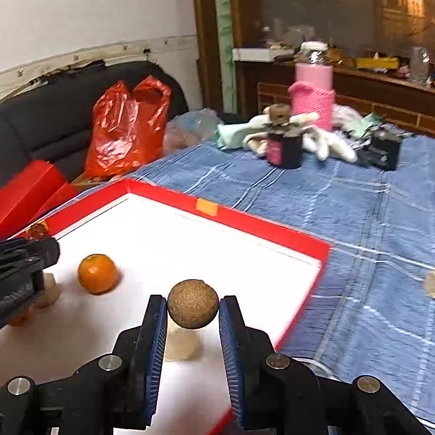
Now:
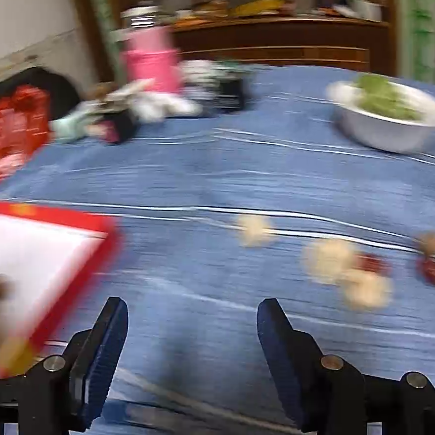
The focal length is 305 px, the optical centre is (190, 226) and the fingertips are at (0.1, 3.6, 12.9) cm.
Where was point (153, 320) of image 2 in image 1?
[376, 343]
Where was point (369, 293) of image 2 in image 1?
out of view
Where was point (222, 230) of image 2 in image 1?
[406, 277]
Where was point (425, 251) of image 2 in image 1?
out of view
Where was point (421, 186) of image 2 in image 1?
out of view
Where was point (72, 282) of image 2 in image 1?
[306, 300]
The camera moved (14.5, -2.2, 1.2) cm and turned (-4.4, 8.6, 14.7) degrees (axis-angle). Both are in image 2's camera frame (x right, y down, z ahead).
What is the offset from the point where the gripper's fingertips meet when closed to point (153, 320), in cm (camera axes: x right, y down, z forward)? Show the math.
Same point in image 1: (376, 343)
Lens distortion: too large to triangulate
Depth by eye ≈ 19.4 cm
Right of the camera ≈ -2.5 cm
Down from the camera ≈ 6.2 cm
From the fingertips = (right, down, depth) - fingertips = (-2.5, 6.2, 19.4) - (0.1, 3.6, 12.9) = (-2.6, 2.6, 6.5) cm
Between the fingers? no
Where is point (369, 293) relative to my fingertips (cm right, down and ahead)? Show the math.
Same point in image 1: out of view, so can't triangulate
Depth by eye ≈ 16.2 cm
Right of the camera ≈ 11.1 cm
Down from the camera ≈ 4.2 cm
From the fingertips = (right, down, depth) - fingertips = (11.1, 4.2, 16.2) - (0.1, 3.6, 12.9) = (11.0, 0.6, 3.3) cm
Between the fingers? no
